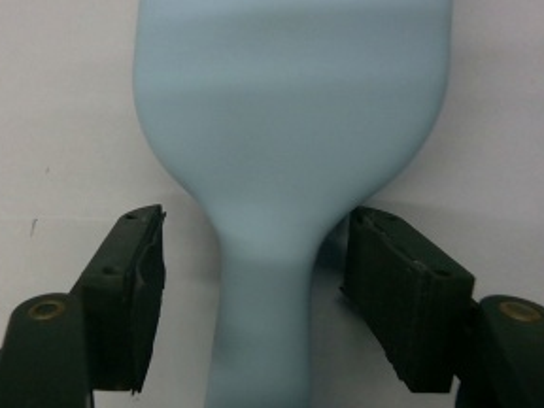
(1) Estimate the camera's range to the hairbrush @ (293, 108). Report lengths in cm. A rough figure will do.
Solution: I'd say 7 centimeters.
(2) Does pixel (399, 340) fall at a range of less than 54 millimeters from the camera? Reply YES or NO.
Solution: NO
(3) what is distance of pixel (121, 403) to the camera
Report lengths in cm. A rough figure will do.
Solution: It's 11 centimeters away.
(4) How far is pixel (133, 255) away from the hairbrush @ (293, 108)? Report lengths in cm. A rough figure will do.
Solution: It comes to 4 centimeters.
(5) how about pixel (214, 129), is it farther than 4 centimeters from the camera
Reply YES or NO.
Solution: YES
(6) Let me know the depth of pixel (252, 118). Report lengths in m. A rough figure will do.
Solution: Maybe 0.08 meters.
